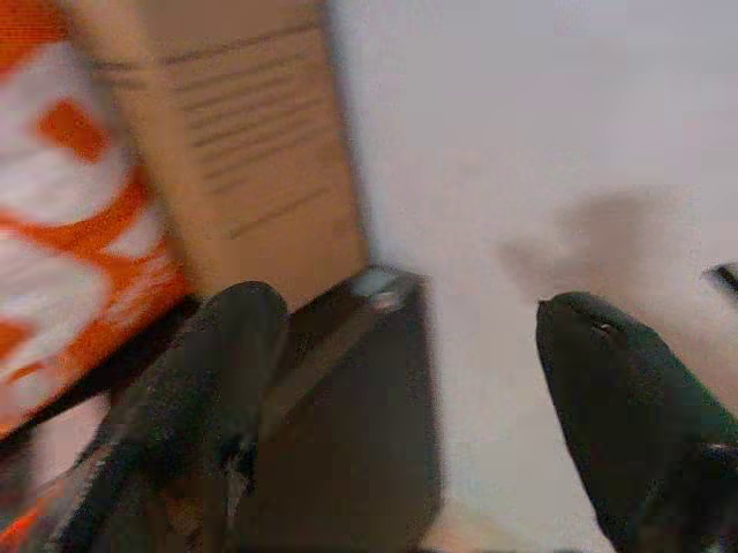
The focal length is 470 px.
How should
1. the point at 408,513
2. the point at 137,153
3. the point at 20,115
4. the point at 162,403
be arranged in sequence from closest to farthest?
1. the point at 162,403
2. the point at 20,115
3. the point at 137,153
4. the point at 408,513

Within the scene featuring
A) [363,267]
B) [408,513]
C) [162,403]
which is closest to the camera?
[162,403]

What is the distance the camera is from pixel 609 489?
0.071m

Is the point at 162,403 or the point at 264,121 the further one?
the point at 264,121

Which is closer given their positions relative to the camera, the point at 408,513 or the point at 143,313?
the point at 143,313

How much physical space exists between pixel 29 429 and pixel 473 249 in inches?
18.27

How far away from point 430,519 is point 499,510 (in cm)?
11.8

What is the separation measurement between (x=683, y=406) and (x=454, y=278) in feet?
1.603

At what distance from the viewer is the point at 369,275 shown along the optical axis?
57.6cm

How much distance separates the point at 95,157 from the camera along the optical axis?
1.385ft

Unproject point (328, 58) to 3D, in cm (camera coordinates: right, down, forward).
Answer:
(-4.3, -20.9, 45.1)

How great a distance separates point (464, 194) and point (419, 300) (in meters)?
0.151

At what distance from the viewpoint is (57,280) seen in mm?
415

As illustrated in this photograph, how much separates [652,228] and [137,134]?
45.8cm

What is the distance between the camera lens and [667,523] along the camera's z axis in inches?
2.48

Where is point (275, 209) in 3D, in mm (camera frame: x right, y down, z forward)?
(-94, -64, 454)

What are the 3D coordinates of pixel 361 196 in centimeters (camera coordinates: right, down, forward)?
(-1.3, -9.5, 56.5)

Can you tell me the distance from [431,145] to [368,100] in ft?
0.273

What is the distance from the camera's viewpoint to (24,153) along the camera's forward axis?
0.381 m

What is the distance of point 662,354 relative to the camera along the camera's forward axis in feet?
0.236

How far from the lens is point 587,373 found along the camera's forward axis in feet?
0.257

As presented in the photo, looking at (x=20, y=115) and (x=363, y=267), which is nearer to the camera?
(x=20, y=115)

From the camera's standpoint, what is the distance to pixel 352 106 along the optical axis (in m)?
0.504
